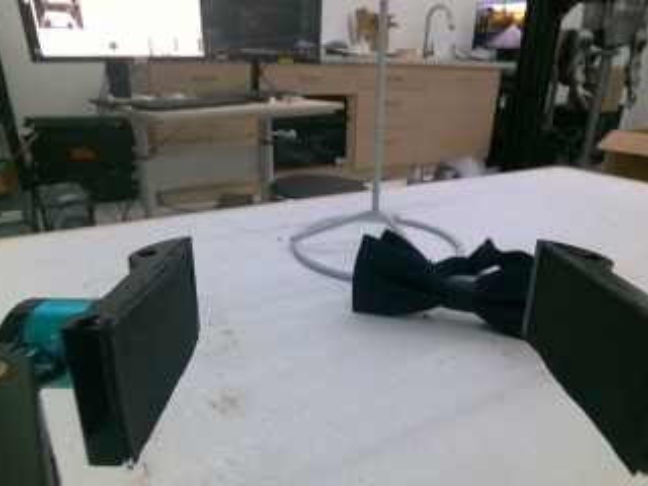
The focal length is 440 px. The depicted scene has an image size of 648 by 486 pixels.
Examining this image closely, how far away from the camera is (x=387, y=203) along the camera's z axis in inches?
18.78

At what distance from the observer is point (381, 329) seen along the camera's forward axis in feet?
0.817

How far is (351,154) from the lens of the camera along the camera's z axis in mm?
3041

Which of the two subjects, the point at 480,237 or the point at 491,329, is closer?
the point at 491,329

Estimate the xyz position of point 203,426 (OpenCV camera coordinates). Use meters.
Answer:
(-0.049, 0.075, 0.178)

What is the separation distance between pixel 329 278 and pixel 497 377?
131mm

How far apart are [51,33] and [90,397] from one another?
1.669 metres

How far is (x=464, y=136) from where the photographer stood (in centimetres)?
342.8

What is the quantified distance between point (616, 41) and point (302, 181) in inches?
113.12

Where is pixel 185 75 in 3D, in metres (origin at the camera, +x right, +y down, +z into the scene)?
(-0.750, -0.903, 2.358)

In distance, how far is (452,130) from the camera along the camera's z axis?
10.987ft

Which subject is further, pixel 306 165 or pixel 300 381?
pixel 306 165

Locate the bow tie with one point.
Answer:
(440,280)

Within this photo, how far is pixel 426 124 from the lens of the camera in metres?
3.216

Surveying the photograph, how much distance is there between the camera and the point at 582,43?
3185 millimetres

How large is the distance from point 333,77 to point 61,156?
165.5cm

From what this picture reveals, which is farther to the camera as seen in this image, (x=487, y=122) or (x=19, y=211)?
(x=487, y=122)

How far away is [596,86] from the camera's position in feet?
10.492
